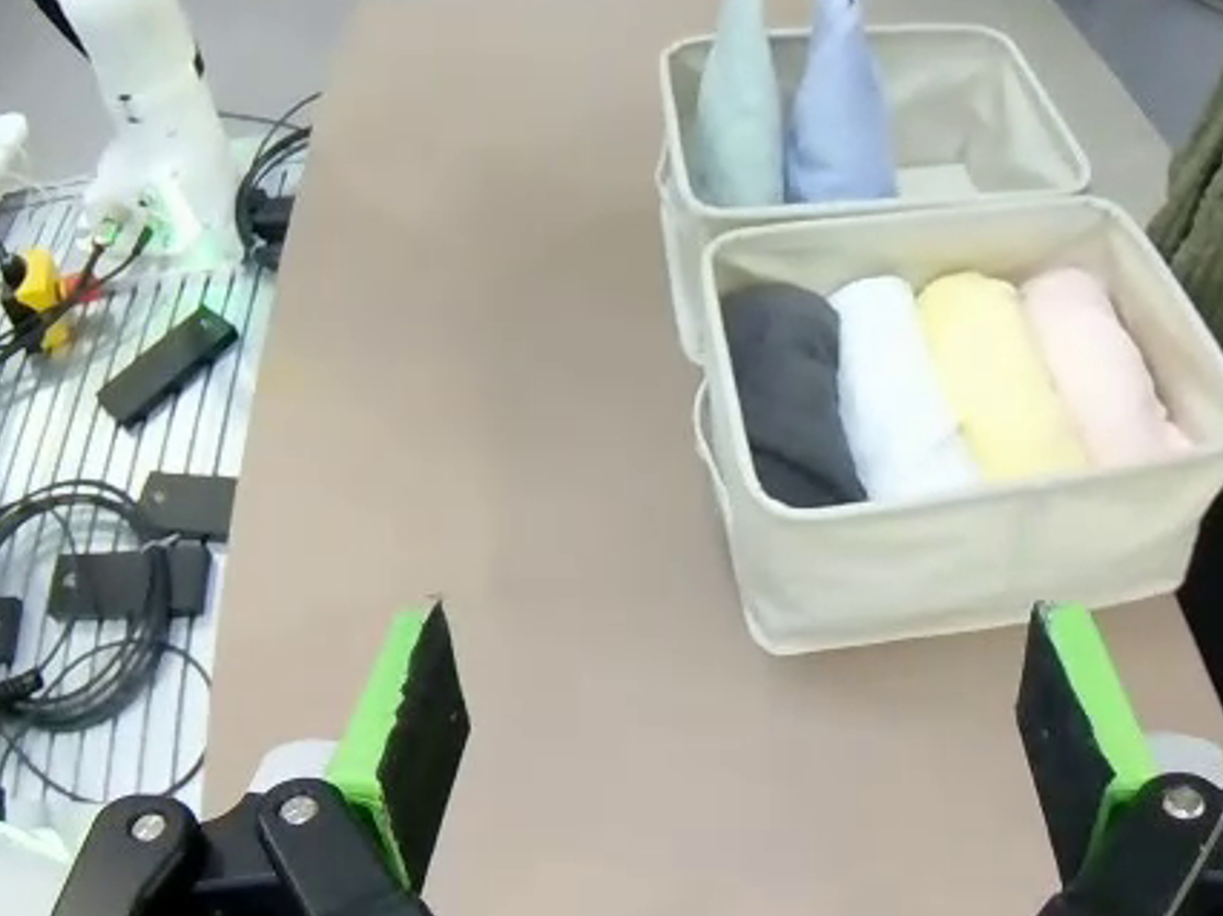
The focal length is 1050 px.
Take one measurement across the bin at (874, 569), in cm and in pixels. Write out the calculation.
Physical size ~ 25.9 cm
Edges: (946, 209), (1000, 625)
Apparent size = sqrt((1000 - 946)**2 + (625 - 209)**2) = 419 px
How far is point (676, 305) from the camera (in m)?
0.78
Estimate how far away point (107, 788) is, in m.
0.64
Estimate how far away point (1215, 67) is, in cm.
271.0
